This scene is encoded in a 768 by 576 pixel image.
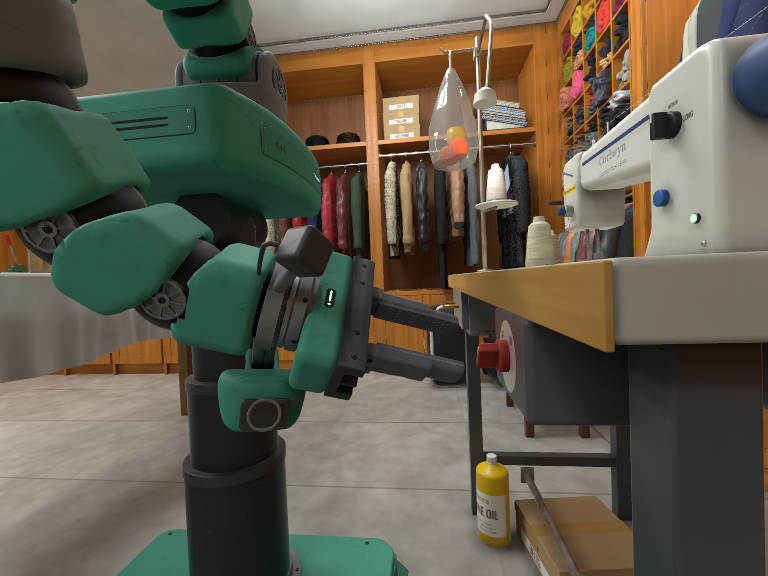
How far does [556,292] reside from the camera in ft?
0.647

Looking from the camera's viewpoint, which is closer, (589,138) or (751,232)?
(751,232)

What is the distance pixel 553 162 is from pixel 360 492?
2.682m

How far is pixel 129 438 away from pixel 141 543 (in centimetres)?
95.4

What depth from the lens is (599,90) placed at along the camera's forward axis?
2.126m

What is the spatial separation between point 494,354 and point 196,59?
593mm

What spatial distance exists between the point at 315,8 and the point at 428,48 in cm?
90.8

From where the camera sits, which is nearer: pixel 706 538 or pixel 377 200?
pixel 706 538

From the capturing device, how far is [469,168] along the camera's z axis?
106.28 inches

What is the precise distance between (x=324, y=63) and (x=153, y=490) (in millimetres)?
3121

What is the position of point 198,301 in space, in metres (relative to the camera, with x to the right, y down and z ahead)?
(-0.123, 0.009, 0.241)

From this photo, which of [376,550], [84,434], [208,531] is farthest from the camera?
[84,434]

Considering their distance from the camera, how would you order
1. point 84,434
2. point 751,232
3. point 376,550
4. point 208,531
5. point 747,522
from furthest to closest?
point 84,434 → point 376,550 → point 208,531 → point 751,232 → point 747,522

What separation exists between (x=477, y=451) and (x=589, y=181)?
844 mm

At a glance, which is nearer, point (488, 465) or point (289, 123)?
point (488, 465)

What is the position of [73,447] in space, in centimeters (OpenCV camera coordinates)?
(-150.9, 77.5, 176.3)

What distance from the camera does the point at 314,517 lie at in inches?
45.85

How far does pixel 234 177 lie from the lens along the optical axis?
1.533 feet

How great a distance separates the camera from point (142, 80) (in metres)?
3.385

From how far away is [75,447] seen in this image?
1.762 meters

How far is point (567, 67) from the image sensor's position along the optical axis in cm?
262.1

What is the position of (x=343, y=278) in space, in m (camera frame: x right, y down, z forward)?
(-0.033, -0.008, 0.294)

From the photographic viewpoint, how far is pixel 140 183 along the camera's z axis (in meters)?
0.259
